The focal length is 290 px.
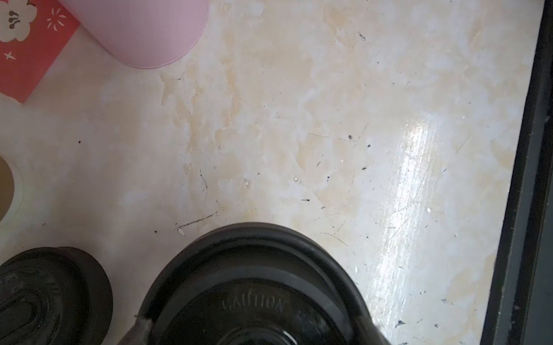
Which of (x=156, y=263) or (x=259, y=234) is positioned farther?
(x=156, y=263)

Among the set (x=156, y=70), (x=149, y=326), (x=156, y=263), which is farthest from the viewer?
(x=156, y=70)

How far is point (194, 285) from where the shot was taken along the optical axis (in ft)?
0.291

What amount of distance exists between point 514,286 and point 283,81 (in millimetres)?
224

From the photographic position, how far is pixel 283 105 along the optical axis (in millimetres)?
240

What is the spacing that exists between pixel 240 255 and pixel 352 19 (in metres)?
0.225

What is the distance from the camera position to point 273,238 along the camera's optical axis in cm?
10.8

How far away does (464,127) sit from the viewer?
0.240 m

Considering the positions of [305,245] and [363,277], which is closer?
[305,245]

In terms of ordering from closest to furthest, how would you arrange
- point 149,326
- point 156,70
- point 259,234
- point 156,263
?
1. point 149,326
2. point 259,234
3. point 156,263
4. point 156,70

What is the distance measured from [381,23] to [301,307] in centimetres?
23.6

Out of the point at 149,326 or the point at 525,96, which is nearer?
the point at 149,326

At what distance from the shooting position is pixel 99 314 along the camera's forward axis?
7.90 inches

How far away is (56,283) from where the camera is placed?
185 mm

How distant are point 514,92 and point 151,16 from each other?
280mm

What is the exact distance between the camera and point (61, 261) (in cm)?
19.6

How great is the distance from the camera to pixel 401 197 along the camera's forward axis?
0.764 ft

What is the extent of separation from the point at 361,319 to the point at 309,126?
0.166 meters

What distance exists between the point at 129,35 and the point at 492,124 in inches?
11.16

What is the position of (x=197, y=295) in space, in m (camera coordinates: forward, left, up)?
(0.088, 0.025, -0.037)

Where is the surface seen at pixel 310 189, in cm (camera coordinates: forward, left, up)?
(23.2, -2.6, -1.3)

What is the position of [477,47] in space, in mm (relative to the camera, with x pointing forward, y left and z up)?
(249, -160, 94)

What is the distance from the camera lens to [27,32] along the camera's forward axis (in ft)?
0.678
